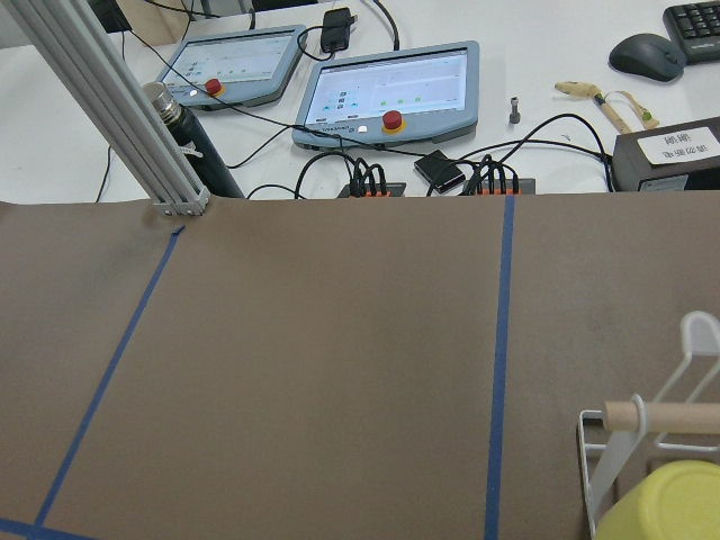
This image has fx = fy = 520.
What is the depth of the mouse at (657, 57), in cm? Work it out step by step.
Actual size: about 10.2 cm
Edges: (615, 47), (686, 64)
Size in pixels = sqrt((686 - 615)^2 + (64 - 47)^2) = 73 px
Depth = focal length * actual size / size in pixels = 520 * 10.2 / 73 = 72.7 cm
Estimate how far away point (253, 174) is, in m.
0.852
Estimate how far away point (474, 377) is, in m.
0.454
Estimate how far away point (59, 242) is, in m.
0.697
